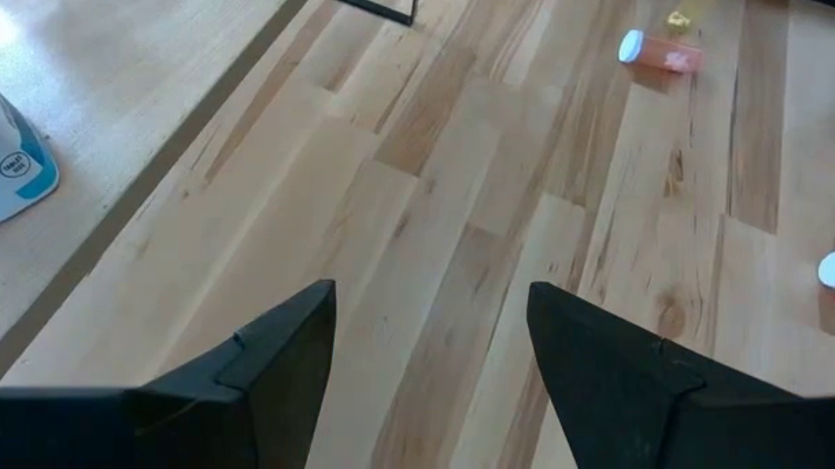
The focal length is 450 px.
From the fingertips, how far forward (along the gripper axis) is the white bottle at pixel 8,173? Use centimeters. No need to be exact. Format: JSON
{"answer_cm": 3}

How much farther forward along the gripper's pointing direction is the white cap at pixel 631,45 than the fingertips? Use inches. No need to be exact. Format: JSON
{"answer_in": 13}

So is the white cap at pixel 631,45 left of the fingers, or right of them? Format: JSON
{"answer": "right"}

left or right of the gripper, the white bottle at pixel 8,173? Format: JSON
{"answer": "left"}

